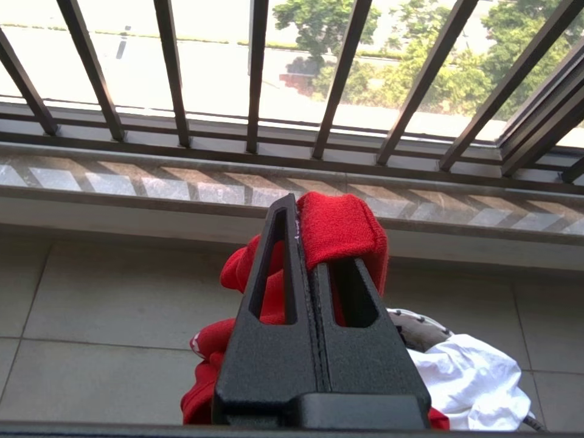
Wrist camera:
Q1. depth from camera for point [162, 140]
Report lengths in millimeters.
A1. Approximately 757 mm.

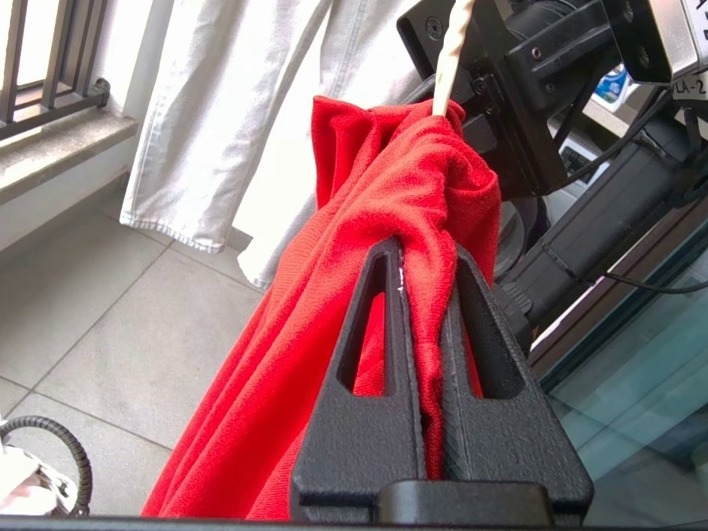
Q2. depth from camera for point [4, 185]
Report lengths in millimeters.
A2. Approximately 988 mm.

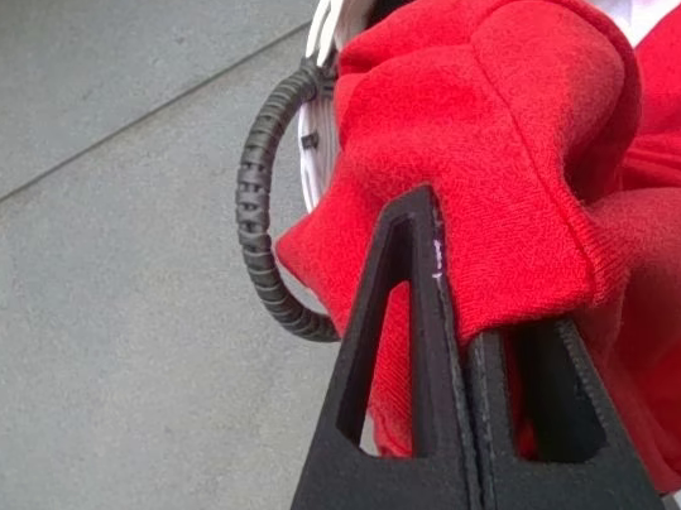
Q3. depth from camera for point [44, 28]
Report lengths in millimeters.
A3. Approximately 690 mm.

